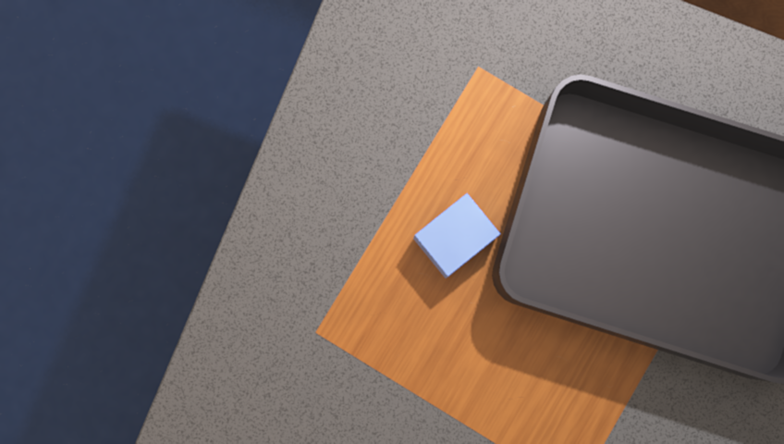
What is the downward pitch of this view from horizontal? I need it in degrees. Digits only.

84

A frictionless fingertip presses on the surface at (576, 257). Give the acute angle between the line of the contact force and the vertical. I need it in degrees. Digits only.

0

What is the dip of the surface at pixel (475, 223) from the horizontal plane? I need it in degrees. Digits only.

0

